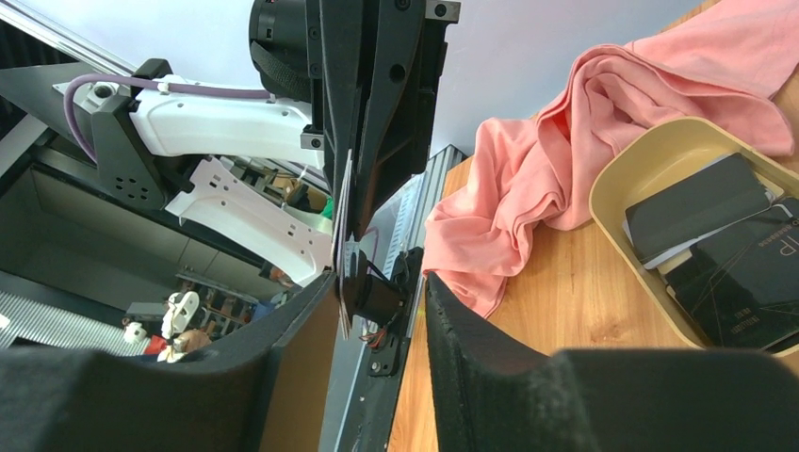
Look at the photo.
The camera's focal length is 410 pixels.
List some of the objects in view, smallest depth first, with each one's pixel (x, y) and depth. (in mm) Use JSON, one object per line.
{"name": "beige plastic tray", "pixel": [671, 152], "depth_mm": 324}
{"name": "pink cloth", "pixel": [723, 66], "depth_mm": 332}

